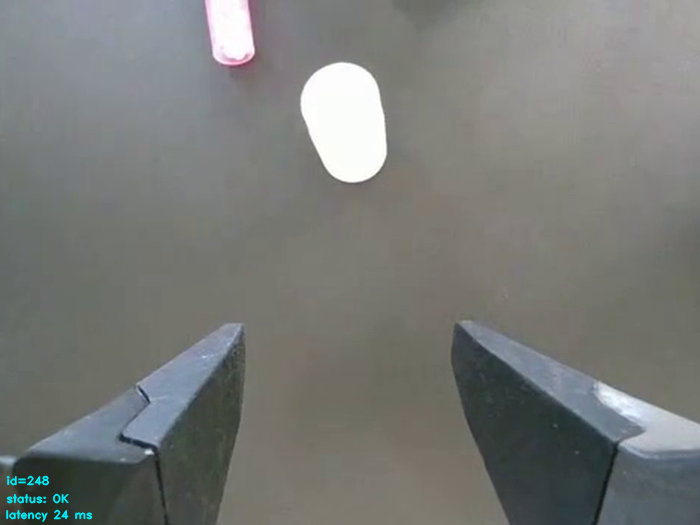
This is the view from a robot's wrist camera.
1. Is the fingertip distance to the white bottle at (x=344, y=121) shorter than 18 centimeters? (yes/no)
yes
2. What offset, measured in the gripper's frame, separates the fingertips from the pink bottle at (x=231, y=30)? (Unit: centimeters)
5.6 centimeters to the left, 8.4 centimeters up and 18.9 centimeters forward, gripper frame.
